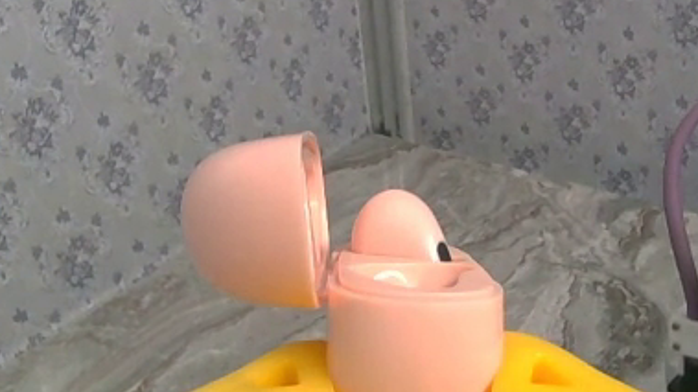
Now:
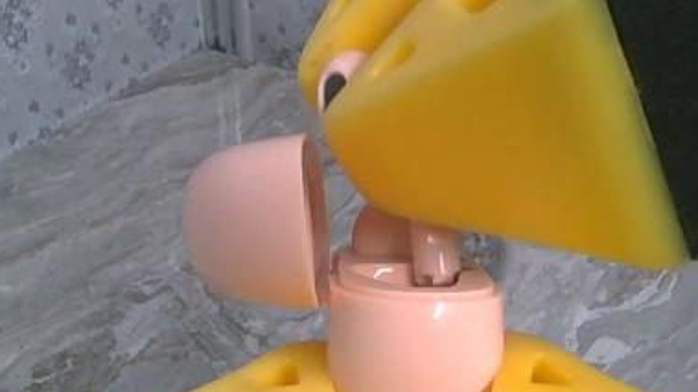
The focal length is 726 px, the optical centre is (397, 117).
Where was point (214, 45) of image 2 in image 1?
[380, 129]
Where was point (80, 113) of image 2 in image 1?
hidden
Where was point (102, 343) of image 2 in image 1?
out of view
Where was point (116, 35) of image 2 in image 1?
[296, 125]
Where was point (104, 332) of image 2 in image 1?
out of view
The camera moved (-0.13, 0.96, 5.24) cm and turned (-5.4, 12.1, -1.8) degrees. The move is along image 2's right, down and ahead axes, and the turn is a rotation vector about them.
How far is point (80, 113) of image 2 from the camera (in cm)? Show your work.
Match in image 1: hidden, so can't triangulate
Depth by eye ≈ 70.8 cm
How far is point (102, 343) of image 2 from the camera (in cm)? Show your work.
Match in image 1: out of view, so can't triangulate
Depth by eye ≈ 44.2 cm
